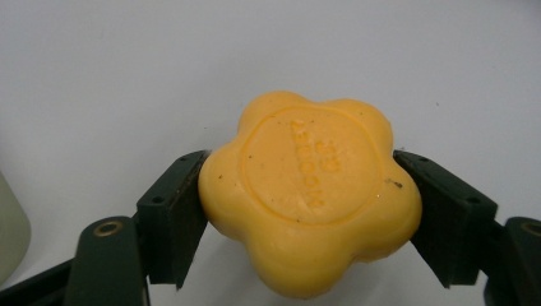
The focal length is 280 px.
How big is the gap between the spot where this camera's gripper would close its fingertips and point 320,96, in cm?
6.4

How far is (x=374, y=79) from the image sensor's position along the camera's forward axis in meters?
0.162

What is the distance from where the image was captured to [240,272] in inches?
4.90

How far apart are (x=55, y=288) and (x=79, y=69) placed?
0.164 meters

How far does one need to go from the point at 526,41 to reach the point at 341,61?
113mm

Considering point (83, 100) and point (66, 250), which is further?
point (83, 100)

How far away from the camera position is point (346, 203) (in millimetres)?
67

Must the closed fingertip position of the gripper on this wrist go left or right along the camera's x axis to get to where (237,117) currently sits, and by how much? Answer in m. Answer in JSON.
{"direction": "left", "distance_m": 0.028}

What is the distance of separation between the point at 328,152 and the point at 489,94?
0.138 meters

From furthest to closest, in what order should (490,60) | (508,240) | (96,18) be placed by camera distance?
(96,18), (490,60), (508,240)

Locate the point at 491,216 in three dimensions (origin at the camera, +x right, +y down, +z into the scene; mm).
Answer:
(52, 15, 65)

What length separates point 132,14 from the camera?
0.196m

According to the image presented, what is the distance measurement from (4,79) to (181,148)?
0.135m

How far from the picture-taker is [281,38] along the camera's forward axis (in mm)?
179

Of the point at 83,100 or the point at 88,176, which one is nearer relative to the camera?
the point at 88,176

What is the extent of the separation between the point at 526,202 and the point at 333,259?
0.126 metres

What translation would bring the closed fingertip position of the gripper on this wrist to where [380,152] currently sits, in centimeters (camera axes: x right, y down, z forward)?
(2.1, -0.8, -3.7)

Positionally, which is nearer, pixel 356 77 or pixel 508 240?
pixel 508 240

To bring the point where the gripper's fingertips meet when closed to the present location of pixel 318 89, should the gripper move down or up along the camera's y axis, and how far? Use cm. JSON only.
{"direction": "up", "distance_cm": 4.4}

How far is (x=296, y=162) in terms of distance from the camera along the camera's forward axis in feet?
0.236

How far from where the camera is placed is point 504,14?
17.7 cm

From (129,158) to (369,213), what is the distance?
0.432 ft

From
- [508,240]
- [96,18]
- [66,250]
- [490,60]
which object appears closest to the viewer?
[508,240]

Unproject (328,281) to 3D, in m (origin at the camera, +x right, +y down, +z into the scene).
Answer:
(0.013, 0.029, 0.063)

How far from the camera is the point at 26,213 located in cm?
14.2

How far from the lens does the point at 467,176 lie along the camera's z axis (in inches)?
5.35

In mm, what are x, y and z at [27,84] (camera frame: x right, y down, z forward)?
(-156, -44, 176)
